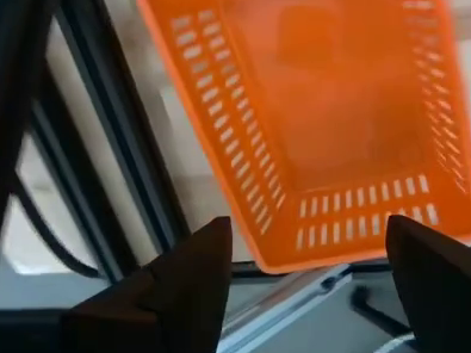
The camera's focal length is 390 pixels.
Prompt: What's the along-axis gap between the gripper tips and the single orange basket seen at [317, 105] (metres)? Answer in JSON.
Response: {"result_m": 0.134}

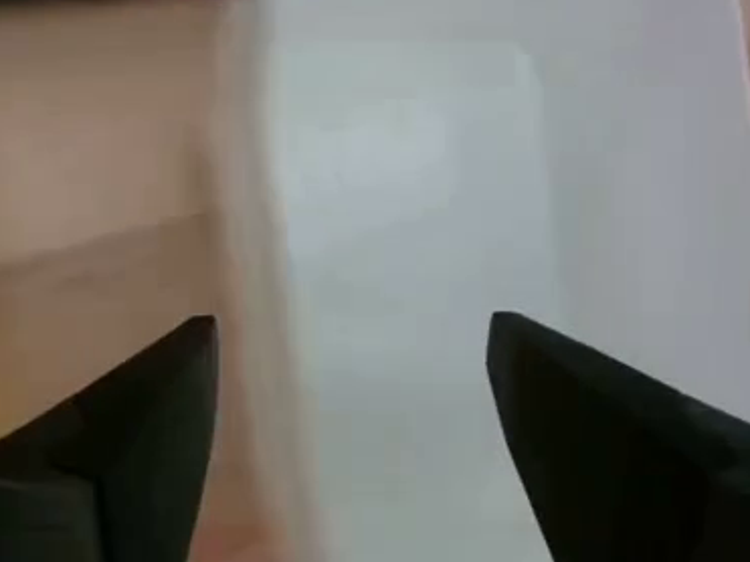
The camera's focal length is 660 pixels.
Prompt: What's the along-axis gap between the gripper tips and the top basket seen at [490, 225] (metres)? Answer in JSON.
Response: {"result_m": 0.183}

